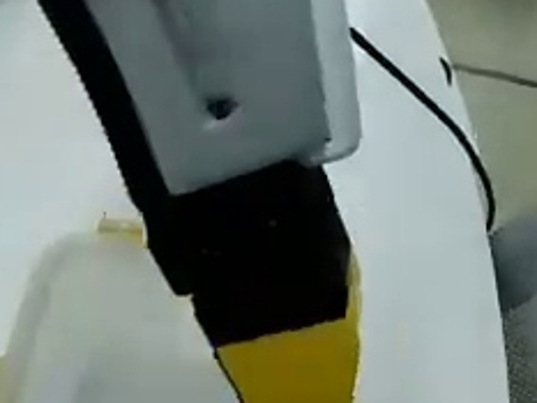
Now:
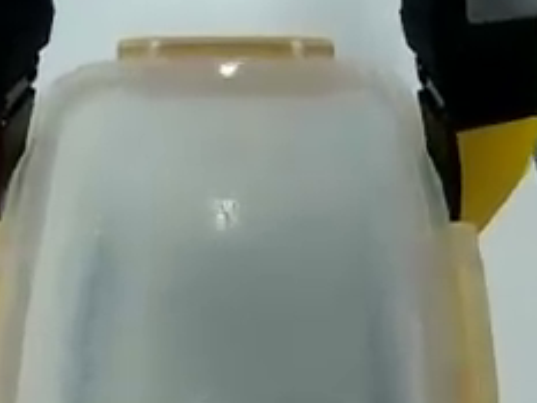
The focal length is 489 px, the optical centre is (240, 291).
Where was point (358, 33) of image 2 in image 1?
hidden
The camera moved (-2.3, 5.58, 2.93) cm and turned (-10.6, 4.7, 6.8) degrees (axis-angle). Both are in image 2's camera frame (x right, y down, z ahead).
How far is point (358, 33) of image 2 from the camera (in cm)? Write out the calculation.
In image 1: hidden, so can't triangulate
Estimated depth: about 22.8 cm
